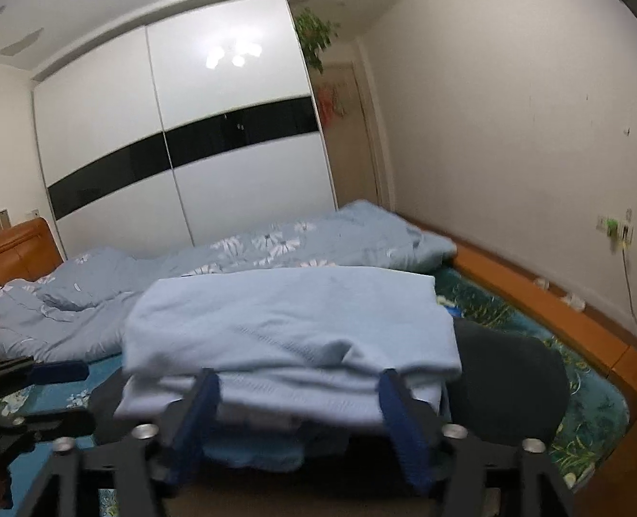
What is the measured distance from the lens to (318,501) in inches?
5.40

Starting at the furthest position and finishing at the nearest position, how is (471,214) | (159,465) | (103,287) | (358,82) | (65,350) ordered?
(358,82) → (471,214) → (103,287) → (65,350) → (159,465)

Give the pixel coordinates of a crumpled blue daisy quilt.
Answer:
[116, 294]

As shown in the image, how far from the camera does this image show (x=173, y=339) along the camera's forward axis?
142 mm

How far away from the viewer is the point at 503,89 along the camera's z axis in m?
1.295

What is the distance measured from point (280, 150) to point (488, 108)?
142.2cm

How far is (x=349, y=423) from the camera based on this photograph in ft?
0.343

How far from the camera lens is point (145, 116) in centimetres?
157.8

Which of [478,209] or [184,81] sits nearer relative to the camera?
[184,81]

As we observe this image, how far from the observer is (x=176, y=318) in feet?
0.534

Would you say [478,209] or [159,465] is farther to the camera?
[478,209]

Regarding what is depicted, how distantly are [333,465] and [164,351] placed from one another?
0.112 metres

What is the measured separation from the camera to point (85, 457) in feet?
0.160

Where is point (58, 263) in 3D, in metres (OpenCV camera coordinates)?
(-1.705, -0.039, 1.378)

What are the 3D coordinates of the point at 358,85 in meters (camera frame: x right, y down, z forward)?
(0.445, -1.832, 2.698)

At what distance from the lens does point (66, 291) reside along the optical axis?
970mm

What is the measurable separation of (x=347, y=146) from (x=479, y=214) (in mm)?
1487

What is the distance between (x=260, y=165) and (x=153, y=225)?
0.841 meters

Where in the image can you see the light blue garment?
[289,323]
